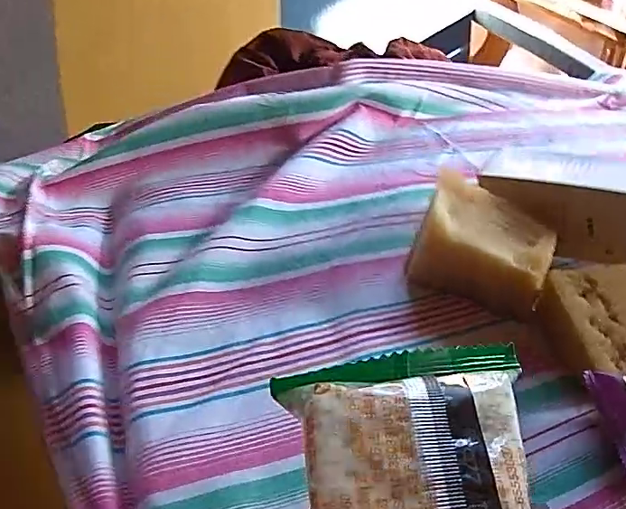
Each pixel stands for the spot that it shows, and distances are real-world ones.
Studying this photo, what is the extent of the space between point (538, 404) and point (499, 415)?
0.159 metres

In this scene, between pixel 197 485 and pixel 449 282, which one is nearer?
pixel 197 485

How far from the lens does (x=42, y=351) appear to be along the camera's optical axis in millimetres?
274

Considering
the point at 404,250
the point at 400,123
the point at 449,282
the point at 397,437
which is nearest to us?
the point at 397,437

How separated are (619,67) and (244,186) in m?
0.854

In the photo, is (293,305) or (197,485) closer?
(197,485)

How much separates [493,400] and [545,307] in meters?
0.189

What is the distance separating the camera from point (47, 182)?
397 millimetres

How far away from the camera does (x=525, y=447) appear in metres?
0.221

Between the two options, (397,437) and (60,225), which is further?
(60,225)

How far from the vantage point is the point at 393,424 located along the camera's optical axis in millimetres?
105

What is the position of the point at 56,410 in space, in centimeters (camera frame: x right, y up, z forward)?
(-12.9, -6.8, 24.5)

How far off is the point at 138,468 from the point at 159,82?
0.810 meters

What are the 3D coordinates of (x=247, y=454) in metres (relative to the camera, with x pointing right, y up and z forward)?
(-0.029, -0.081, 0.221)

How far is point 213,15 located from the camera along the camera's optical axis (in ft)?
2.868

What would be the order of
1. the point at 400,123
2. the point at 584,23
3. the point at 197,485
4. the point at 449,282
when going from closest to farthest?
the point at 197,485 → the point at 449,282 → the point at 400,123 → the point at 584,23

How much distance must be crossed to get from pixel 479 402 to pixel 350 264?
0.217m

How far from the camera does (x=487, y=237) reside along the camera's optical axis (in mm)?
282

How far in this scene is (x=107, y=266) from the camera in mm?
336

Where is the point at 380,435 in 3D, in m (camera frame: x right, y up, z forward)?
(0.013, -0.035, 0.104)

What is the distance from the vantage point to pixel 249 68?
660mm

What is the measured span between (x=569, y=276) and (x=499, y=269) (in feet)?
0.130

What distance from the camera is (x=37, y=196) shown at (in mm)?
371
